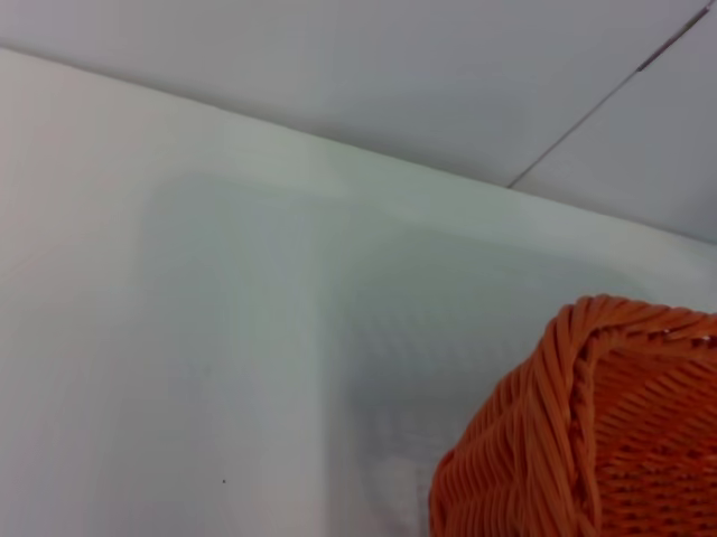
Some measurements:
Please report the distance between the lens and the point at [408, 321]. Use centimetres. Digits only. 34.1
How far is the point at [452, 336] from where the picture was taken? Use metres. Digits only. 0.350
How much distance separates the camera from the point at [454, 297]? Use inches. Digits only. 14.4
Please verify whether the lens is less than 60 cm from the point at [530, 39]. yes
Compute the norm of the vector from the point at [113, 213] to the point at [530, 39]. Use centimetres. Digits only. 22.1
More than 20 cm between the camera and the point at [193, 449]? yes
